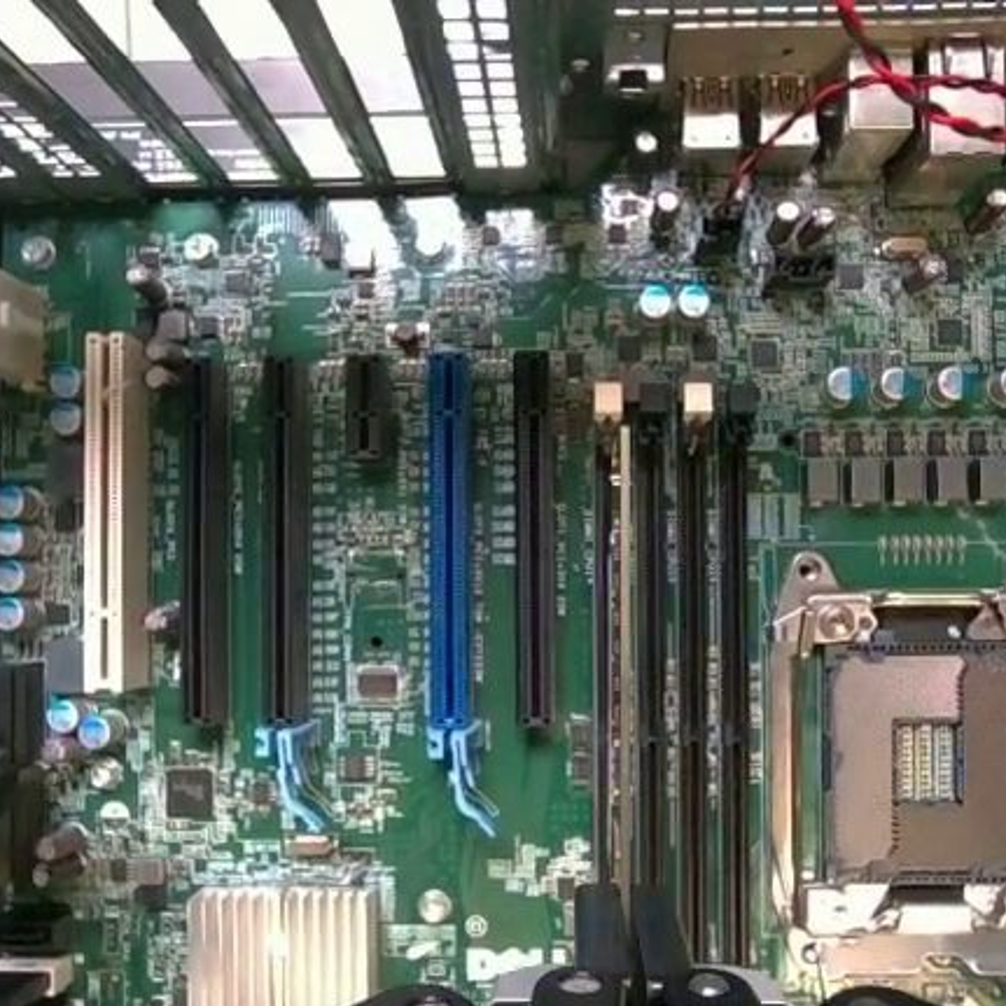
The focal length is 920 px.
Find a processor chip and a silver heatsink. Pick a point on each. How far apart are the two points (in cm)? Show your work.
Processor chip: at (925, 724), depth ≈ 22.6 cm
Silver heatsink: at (283, 958), depth ≈ 22.1 cm
Difference in the image plane ≈ 16.7 cm
Depth difference = 22.6 − 22.1 = 0.5 cm
Straight-line distance = √(difference in the image plane² + depth difference²) = √(16.7² + 0.5²) = 16.7 cm
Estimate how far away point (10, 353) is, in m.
0.22
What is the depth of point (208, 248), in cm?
23.2
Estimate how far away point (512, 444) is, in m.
0.23
